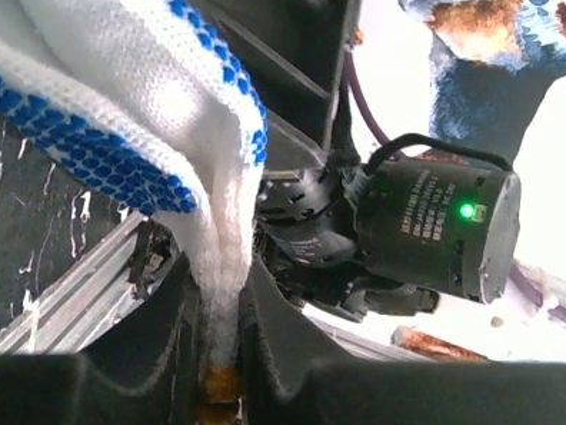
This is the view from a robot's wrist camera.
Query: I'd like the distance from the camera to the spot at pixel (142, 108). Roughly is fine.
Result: Close to 11 cm.
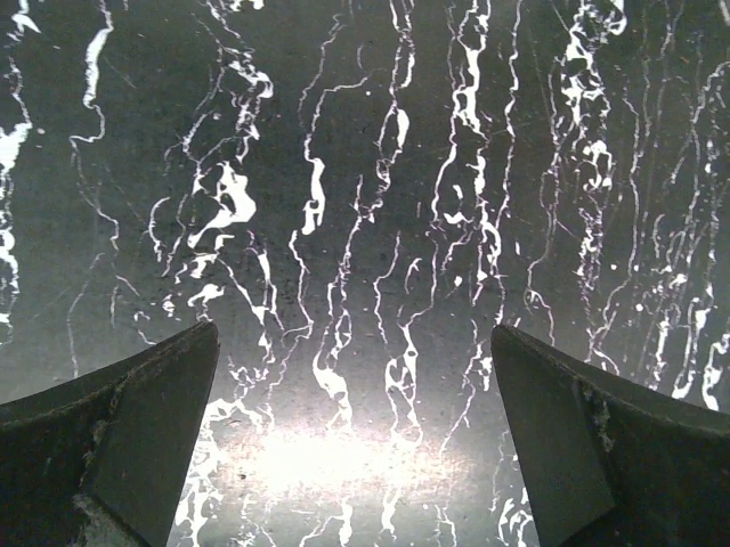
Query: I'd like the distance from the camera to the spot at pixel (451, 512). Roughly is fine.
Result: Close to 35 cm.
